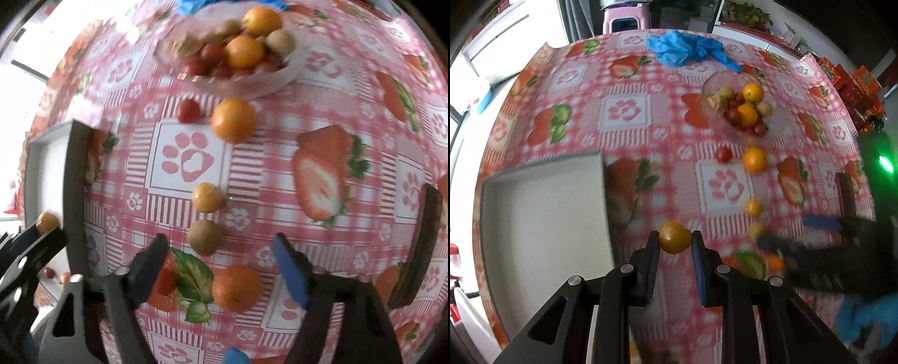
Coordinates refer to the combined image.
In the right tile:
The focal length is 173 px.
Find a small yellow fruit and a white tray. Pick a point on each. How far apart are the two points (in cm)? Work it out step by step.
Small yellow fruit: pixel (675, 237), depth: about 11.5 cm
White tray: pixel (543, 213), depth: about 17.4 cm
Offset in the image plane: about 17.2 cm
Depth offset = 17.4 - 11.5 = 5.9 cm
Distance = sqrt(offset in the image plane^2 + depth offset^2) = sqrt(17.2^2 + 5.9^2) = 18.2 cm
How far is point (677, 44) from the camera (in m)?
0.258
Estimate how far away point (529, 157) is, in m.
0.193
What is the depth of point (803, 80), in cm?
35.2
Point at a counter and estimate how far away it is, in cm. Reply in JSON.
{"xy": [629, 109], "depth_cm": 23.3}
